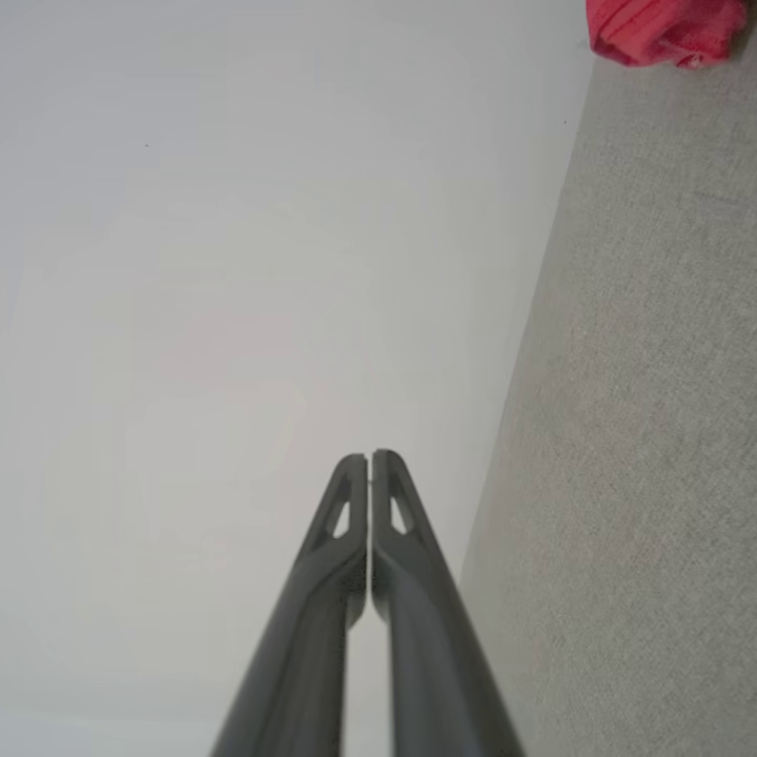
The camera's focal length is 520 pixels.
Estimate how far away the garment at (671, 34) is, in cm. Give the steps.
Real size ≈ 5.4 cm
Endpoints: (589, 34), (737, 34)
Size in the image = 737 - 589 = 148 px
Depth = focal length · real size / size in the image = 520 · 5.4 / 148 = 19.0 cm
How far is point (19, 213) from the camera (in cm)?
45.4
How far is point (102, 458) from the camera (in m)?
0.551
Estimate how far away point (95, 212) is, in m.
0.456
